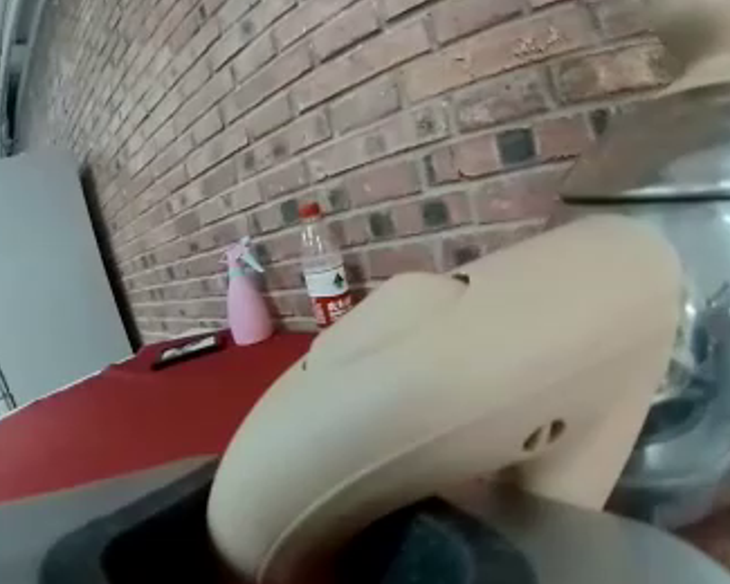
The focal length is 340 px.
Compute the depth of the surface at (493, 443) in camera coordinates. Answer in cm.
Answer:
6.8 cm
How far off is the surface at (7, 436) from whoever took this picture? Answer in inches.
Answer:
13.6 in
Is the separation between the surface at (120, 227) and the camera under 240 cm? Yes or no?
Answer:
Yes
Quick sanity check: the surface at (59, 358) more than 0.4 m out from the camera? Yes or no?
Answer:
Yes
